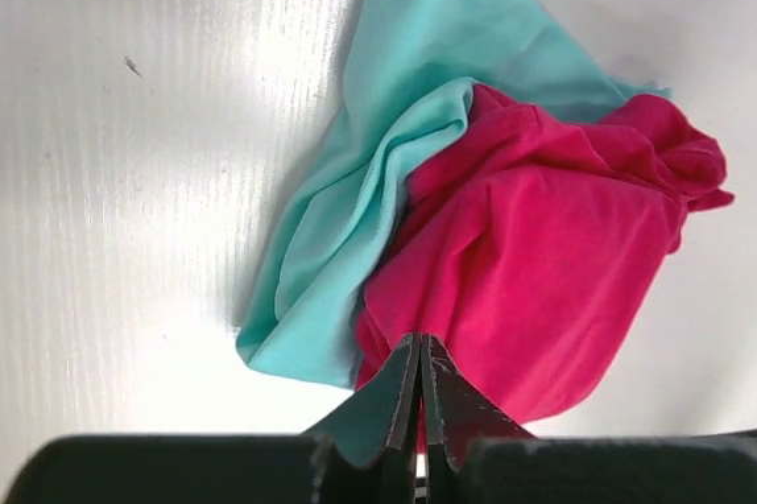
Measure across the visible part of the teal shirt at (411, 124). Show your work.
True span ≈ 18.8 cm
Opposite edges: (259, 273), (536, 2)
Span in the image = √((536 − 259)² + (273 − 2)²) = 388 px
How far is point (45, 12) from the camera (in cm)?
18.3
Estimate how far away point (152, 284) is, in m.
0.25
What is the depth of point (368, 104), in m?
0.23
